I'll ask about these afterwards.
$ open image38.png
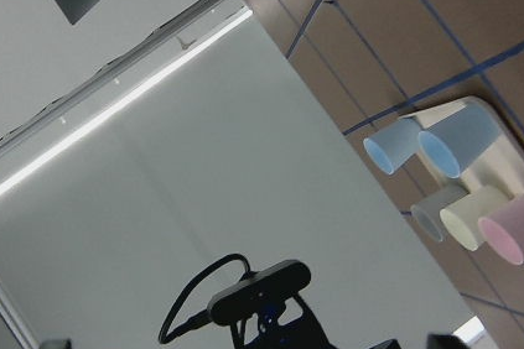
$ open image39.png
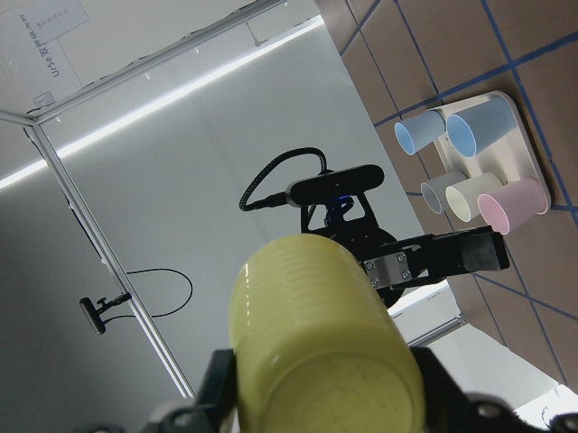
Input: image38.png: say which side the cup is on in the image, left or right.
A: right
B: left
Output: A
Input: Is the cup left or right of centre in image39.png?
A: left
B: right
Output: B
